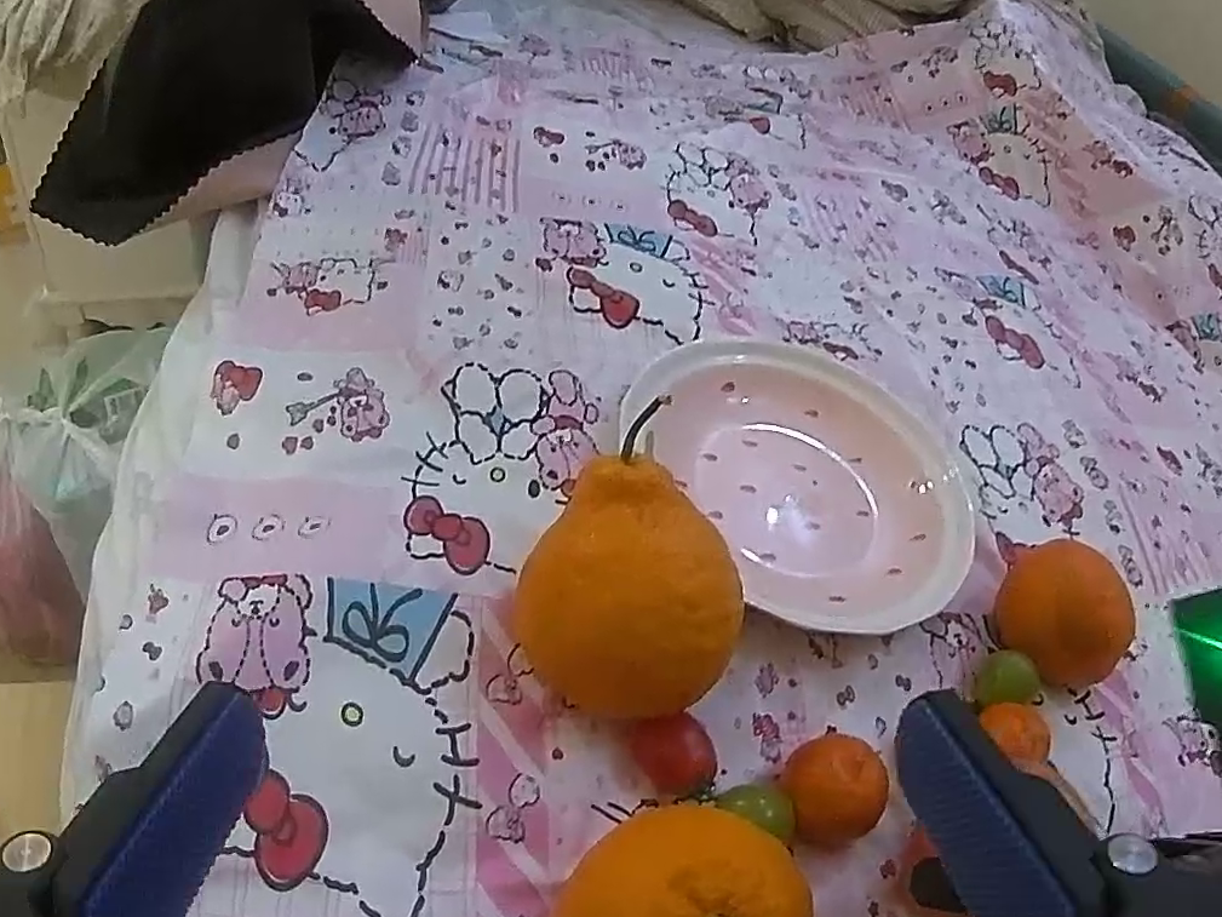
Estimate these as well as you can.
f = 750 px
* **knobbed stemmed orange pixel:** (626, 592)
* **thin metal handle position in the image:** Not visible
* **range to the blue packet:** Not found
